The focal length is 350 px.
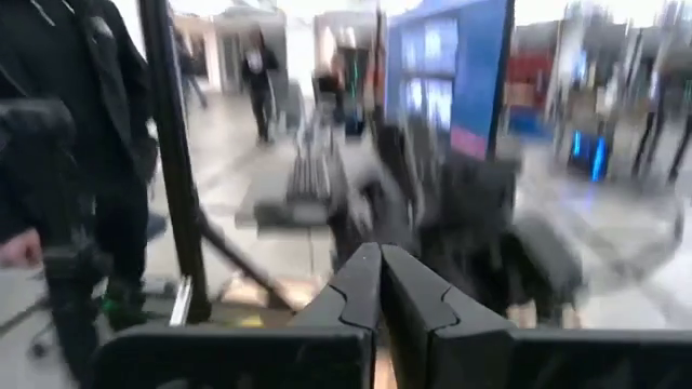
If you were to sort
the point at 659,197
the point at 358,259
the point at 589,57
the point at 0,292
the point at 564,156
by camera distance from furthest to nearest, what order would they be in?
the point at 564,156 → the point at 589,57 → the point at 659,197 → the point at 0,292 → the point at 358,259

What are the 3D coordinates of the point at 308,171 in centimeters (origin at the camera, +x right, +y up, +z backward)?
(-13.9, 9.2, -129.0)

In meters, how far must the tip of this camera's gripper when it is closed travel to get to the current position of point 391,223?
0.115

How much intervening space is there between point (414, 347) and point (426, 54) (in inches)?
41.78

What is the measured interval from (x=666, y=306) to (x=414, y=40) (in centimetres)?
234.1

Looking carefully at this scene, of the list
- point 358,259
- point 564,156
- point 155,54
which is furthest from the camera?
point 564,156

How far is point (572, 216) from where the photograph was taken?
3.296 meters

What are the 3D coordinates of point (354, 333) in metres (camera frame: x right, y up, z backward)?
(0.001, -0.014, -0.035)

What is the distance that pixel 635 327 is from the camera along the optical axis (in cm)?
193.8

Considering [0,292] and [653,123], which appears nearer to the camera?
[0,292]

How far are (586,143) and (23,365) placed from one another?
5604 mm

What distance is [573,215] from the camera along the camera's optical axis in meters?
3.323

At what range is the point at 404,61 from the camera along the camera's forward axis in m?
1.145

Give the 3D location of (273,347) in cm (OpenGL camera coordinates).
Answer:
(-0.7, -1.5, -3.5)

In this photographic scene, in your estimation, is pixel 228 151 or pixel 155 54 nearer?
pixel 155 54

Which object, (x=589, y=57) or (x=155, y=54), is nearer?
(x=155, y=54)

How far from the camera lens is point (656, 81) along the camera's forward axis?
13.263ft

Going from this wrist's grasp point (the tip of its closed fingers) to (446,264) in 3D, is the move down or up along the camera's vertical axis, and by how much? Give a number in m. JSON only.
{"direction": "down", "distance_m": 0.025}

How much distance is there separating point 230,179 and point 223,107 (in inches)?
67.89

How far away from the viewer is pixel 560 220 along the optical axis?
10.542ft

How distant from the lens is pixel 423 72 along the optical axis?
1.042 m

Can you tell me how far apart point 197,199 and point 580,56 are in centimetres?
533.8

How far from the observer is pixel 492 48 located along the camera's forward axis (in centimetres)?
74.2

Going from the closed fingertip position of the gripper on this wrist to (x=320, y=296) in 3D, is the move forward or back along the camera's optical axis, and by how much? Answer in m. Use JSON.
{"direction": "back", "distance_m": 0.040}

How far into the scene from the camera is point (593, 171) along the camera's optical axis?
446.9 cm

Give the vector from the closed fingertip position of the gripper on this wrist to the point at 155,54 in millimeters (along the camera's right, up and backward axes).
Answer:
(-284, 221, -386)

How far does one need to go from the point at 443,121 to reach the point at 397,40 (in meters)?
0.417
